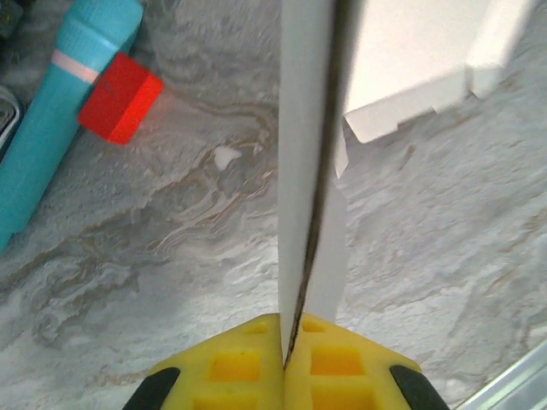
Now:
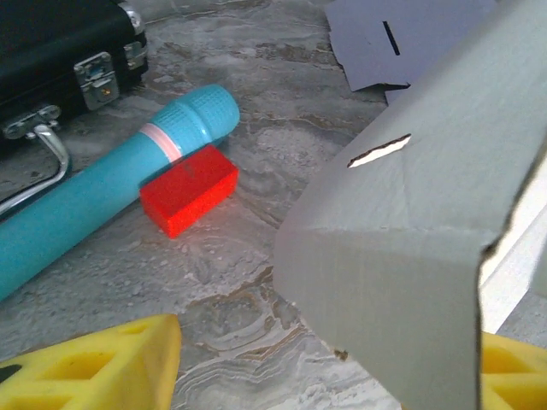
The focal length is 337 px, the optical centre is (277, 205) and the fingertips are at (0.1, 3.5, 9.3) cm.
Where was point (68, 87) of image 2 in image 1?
out of view
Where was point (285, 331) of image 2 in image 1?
[228, 200]
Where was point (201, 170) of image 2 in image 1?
[119, 84]
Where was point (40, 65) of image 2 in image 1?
out of view
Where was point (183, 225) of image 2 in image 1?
[129, 132]
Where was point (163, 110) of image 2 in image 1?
[62, 28]
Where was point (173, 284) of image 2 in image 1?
[137, 181]
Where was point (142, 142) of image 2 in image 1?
[57, 73]
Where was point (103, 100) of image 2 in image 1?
[10, 25]
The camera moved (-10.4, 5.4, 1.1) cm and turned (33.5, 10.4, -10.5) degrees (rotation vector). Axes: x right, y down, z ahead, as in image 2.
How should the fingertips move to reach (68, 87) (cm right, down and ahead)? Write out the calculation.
Match in image 1: out of view, so can't triangulate
Depth ≈ 22.1 cm
Right of the camera ≈ -13.9 cm
Down from the camera ≈ -7.9 cm
From the fingertips = (right, down, depth) - fingertips = (-13.9, -7.9, 22.1) - (0.1, 3.5, 9.3) = (-14.0, -11.4, 12.8) cm
Between the fingers? no
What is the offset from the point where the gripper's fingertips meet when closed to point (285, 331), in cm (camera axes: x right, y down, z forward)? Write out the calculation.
Match in image 1: (228, 200)
Lens distortion: small
Corrected for the turn = (228, 200) rotated by (-33.5, -10.4, 10.5) degrees = (127, 407)
Shift in x = 127 - 285 = -158 px
Pixels from centre = 127 - 277 = -150 px
Depth = (focal length × move right - pixels from centre × move ahead) / shift = (337 × (-10.4) - (-150) × 1.1) / (-158) = (-3504.8 - (-165)) / (-158) = -3339.8 / (-158) = 21.1 cm
Right of the camera = (x - centre x) × depth / focal length = (285 - 277) × 21.1 / 337 = 0.5 cm
Down from the camera = (y - centre y) × depth / focal length = (331 - 205) × 21.1 / 337 = 7.9 cm
From the fingertips = (right, down, depth) - fingertips = (0.5, 7.9, 21.1) - (0.1, 3.5, 9.3) = (0.4, 4.4, 11.8) cm
Between the fingers? no
